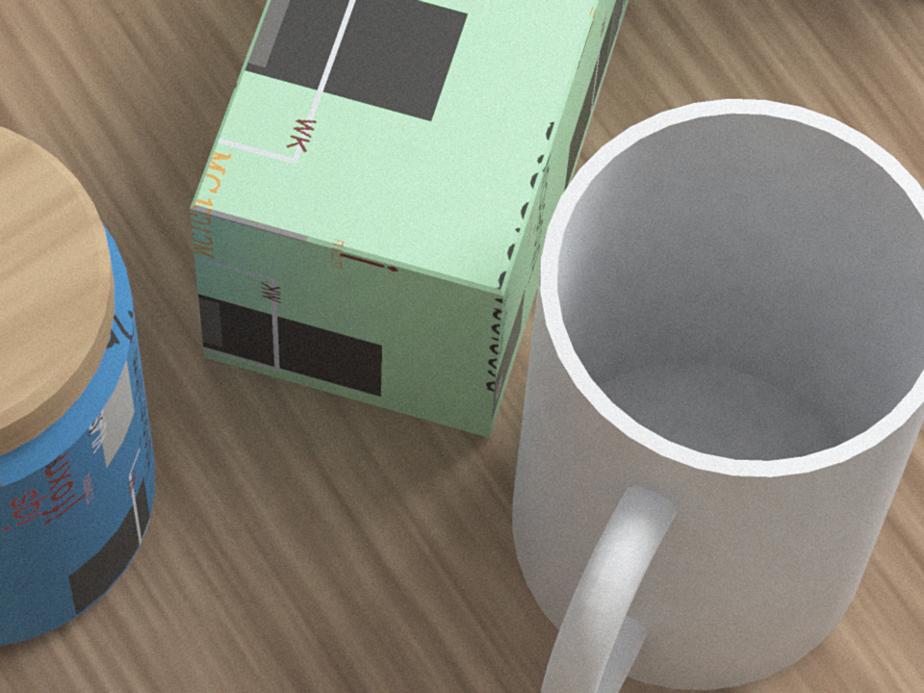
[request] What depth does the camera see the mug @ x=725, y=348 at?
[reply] About 702 millimetres
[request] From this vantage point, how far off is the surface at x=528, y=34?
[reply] About 666 millimetres
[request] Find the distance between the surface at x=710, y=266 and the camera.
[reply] About 668 millimetres
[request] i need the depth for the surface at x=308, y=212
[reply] About 648 millimetres
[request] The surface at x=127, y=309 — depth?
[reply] About 621 millimetres
